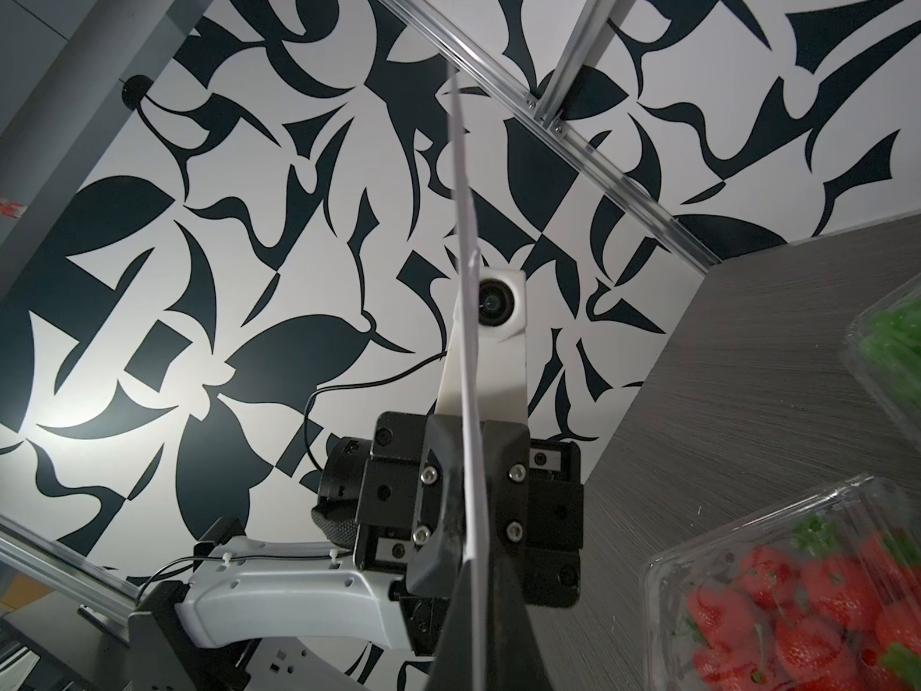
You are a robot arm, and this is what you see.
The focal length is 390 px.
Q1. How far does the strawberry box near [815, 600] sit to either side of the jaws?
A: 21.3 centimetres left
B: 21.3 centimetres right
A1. B

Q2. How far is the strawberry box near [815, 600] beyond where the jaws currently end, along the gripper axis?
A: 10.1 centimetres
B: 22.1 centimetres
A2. A

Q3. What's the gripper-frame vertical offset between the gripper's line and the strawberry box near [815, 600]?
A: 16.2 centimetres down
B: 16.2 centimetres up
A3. A

